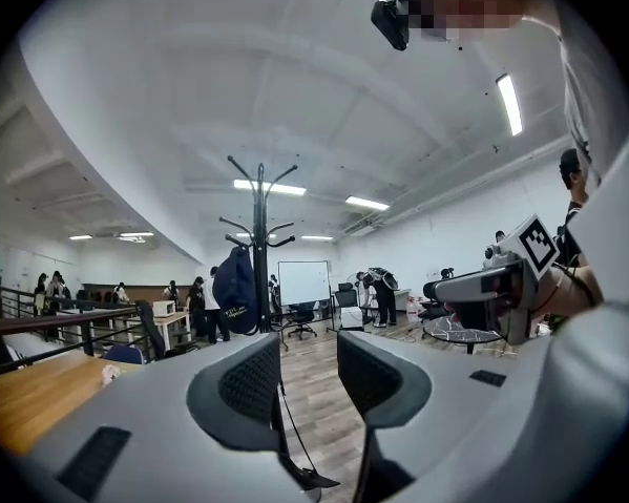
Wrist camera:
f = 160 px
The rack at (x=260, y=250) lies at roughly 560 mm from the camera.
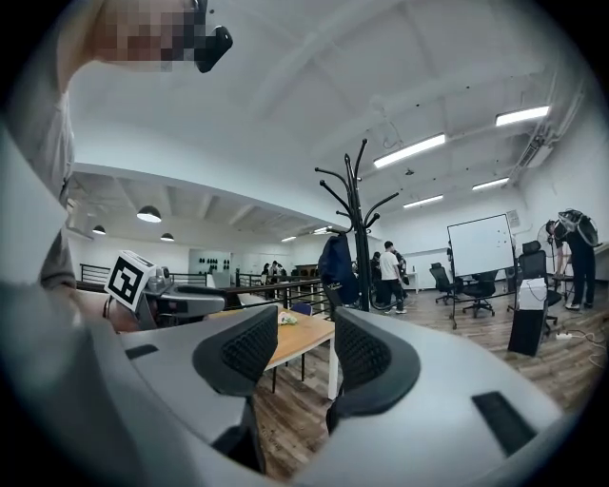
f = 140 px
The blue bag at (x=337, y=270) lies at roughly 534 mm from the camera.
